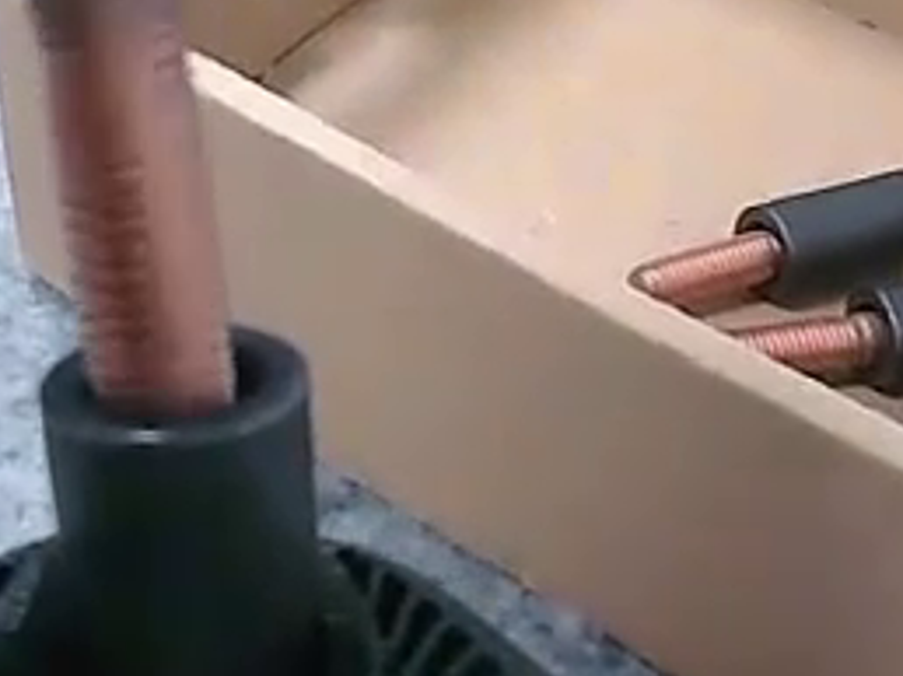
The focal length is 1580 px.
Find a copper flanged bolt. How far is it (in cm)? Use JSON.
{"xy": [806, 246], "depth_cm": 28.8}
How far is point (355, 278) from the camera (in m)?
0.235
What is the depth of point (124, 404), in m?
0.115
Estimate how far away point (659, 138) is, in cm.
33.0
